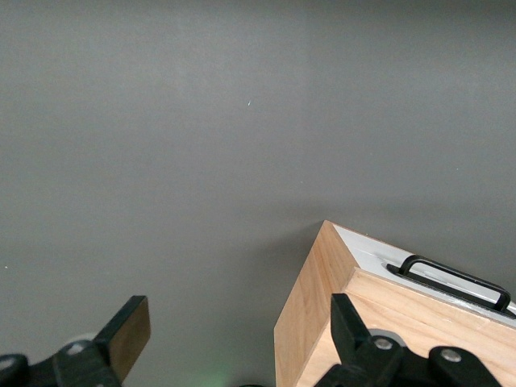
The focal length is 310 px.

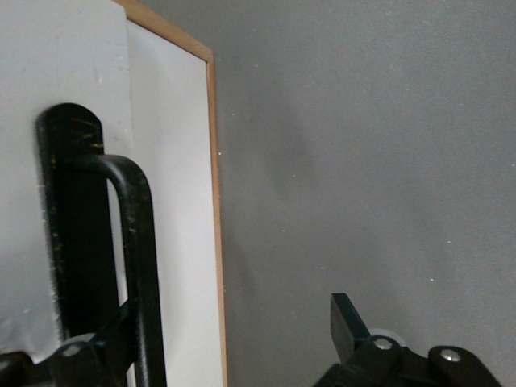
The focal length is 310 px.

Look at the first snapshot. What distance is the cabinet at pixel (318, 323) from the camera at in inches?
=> 16.8 inches.
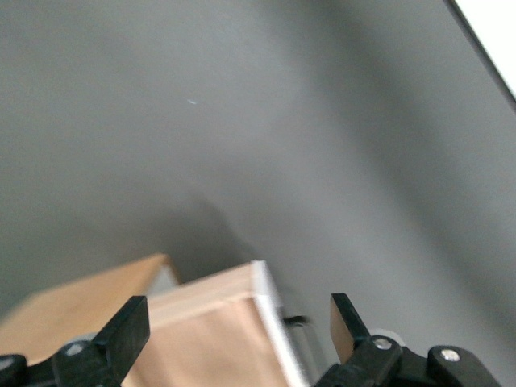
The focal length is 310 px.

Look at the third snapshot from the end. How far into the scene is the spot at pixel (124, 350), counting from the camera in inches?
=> 4.9 inches.
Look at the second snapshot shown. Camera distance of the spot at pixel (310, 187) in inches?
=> 10.1 inches.
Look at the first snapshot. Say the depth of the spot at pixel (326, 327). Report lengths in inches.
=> 15.7 inches.
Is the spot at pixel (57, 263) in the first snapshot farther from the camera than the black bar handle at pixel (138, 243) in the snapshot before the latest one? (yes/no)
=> Yes.
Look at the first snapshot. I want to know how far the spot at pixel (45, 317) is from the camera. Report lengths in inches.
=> 25.0 inches.
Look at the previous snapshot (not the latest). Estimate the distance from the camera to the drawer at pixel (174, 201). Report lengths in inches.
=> 8.5 inches.
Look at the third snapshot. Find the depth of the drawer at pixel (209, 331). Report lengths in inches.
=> 16.2 inches.
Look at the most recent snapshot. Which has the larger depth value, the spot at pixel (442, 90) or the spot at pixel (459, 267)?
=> The spot at pixel (459, 267).
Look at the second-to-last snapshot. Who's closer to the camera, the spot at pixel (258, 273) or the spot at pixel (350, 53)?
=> The spot at pixel (350, 53).
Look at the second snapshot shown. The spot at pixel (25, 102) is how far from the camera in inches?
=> 4.6 inches.
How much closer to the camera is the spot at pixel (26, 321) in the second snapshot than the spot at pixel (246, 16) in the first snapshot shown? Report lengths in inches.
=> 15.1 inches.
